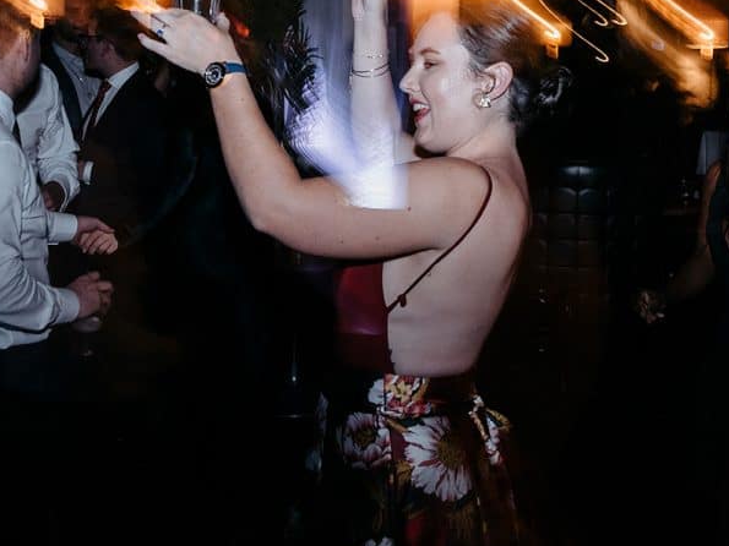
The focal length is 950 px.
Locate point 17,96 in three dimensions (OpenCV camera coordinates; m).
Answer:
(-0.82, -0.42, 2.14)

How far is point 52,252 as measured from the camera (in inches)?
99.1

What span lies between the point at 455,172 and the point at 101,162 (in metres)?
1.44

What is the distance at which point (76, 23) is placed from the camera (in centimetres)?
273

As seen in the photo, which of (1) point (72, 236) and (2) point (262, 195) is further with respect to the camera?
(1) point (72, 236)

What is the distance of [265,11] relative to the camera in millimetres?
3003

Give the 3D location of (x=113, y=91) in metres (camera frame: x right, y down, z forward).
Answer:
(-0.74, -0.54, 2.70)

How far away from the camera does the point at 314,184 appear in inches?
59.2

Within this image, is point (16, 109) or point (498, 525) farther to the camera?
point (16, 109)

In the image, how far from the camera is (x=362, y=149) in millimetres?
2017

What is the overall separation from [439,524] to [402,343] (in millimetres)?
309

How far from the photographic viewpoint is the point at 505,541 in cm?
173

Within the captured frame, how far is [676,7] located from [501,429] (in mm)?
4876

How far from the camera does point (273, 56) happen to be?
306 cm

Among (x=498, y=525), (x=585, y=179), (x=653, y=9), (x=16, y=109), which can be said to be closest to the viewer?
(x=498, y=525)

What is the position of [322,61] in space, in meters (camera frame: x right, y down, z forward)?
(-0.14, -0.73, 3.24)

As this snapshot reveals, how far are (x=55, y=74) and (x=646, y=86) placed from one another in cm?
314

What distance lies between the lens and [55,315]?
2.09 metres

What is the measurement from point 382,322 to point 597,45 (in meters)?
3.66

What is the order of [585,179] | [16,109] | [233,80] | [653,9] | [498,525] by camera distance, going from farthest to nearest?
[653,9] → [585,179] → [16,109] → [498,525] → [233,80]

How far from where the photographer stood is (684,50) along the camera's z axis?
212 inches

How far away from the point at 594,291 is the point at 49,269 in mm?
2354

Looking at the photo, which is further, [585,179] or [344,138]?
[585,179]
